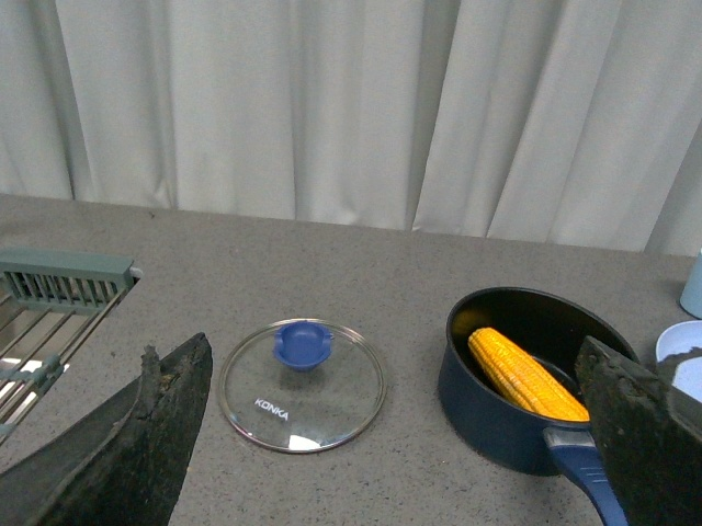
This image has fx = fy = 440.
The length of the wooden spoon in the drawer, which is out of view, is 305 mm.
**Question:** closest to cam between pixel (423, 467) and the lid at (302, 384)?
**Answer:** pixel (423, 467)

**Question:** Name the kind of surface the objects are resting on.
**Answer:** A grey speckled tabletop

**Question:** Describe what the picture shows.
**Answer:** A glass lid lies beside a dark blue pot holding a yellow ear of corn, with a rack at the left, white and light blue dishware at the right edge, and dark gripper fingers in the foreground.

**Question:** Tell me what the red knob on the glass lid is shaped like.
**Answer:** The knob on the glass lid is blue, not red, and it has a rounded shape.

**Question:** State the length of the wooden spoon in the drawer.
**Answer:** The wooden spoon in the drawer is 305 mm long.

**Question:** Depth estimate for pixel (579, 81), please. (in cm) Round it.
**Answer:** 58

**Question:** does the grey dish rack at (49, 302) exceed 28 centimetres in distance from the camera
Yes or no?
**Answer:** yes

